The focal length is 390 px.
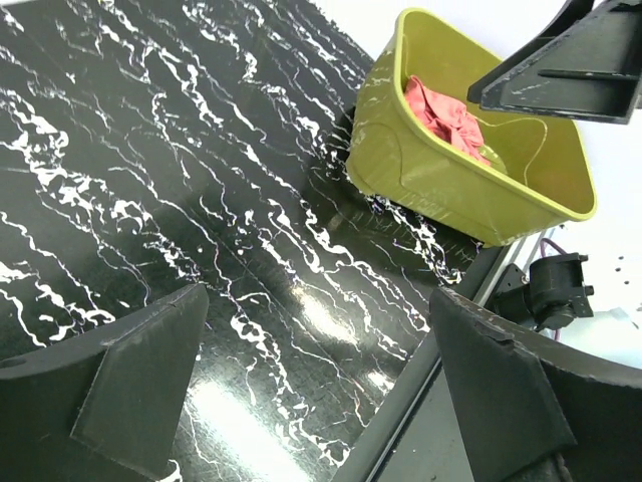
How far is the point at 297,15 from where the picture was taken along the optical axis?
29.23 inches

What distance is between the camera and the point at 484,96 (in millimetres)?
246

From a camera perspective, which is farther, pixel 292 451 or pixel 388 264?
pixel 388 264

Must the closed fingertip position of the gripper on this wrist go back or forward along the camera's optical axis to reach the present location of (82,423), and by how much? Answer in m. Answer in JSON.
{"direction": "back", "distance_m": 0.075}

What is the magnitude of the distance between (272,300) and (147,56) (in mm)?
397

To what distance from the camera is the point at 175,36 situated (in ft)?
1.949

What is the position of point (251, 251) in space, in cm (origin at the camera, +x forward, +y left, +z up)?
(49.5, 9.0, -0.9)

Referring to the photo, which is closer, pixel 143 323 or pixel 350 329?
pixel 143 323

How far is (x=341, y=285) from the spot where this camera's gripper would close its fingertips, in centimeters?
38.1

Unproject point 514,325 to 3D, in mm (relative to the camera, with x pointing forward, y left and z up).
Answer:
(103, -51, -21)

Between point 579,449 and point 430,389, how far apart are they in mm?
487

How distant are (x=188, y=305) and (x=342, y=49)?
0.744 metres

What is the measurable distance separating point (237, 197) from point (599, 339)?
0.680 m

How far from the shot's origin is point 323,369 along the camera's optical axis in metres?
0.469

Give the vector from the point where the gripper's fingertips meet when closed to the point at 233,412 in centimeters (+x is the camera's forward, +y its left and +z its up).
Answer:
(25.9, 9.2, -15.7)

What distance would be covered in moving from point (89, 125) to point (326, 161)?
323 millimetres

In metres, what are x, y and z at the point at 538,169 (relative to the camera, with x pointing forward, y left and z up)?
(0.719, -0.400, 0.140)

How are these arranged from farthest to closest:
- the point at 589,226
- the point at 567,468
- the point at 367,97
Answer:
the point at 589,226, the point at 367,97, the point at 567,468

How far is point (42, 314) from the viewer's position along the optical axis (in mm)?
376

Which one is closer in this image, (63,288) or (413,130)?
(63,288)

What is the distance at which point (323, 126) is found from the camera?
2.106 ft

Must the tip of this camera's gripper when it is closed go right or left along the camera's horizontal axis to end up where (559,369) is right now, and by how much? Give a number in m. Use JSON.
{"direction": "right", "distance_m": 0.047}

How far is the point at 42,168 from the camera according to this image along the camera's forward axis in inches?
17.05

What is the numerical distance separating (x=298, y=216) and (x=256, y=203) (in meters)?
0.061

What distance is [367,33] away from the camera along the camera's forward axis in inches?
31.66

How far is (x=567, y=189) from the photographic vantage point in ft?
2.125

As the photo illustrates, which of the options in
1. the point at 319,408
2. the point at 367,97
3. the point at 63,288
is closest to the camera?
the point at 63,288
